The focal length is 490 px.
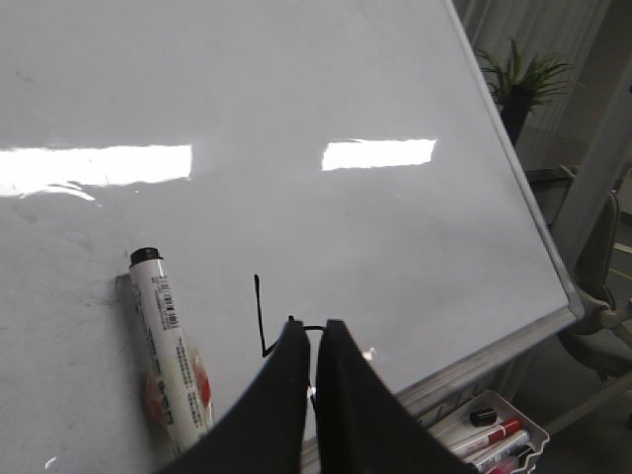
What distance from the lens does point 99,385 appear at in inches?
8.38

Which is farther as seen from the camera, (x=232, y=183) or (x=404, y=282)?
(x=404, y=282)

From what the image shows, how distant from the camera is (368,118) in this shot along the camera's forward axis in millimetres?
408

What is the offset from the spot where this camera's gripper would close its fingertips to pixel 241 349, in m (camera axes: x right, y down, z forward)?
(-0.040, 0.037, 0.145)

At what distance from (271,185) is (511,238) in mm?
296

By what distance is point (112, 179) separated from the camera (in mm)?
249

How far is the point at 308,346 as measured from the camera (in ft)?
0.320

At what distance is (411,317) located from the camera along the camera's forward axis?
1.162ft

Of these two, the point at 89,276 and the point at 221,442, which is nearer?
the point at 221,442

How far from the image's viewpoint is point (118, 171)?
0.252m

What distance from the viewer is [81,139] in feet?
0.806

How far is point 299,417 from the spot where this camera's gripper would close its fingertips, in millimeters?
42

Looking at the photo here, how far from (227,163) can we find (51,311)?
0.420 feet

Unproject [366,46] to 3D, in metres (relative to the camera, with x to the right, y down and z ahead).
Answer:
(0.046, -0.154, 0.443)

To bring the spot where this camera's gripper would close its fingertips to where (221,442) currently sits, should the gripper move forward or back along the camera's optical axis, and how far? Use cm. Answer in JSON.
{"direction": "back", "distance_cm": 5.0}

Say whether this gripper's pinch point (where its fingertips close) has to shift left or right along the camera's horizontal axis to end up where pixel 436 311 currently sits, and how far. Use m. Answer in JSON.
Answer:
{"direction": "right", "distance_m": 0.093}

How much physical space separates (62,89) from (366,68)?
0.260 meters

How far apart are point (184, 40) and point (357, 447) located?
29.5 cm

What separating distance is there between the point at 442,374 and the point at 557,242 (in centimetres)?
31.0

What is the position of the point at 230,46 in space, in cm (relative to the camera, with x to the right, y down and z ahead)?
(-5.8, -11.6, 33.3)

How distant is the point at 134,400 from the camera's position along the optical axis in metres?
0.220

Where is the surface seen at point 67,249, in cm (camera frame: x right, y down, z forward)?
(-11.4, 1.5, 22.4)

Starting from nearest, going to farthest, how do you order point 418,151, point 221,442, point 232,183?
point 221,442 → point 232,183 → point 418,151

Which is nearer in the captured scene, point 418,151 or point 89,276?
point 89,276

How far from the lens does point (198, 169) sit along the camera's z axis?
11.16 inches

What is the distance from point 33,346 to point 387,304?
0.218 meters

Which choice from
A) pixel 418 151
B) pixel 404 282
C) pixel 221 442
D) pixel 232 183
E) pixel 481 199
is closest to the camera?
pixel 221 442
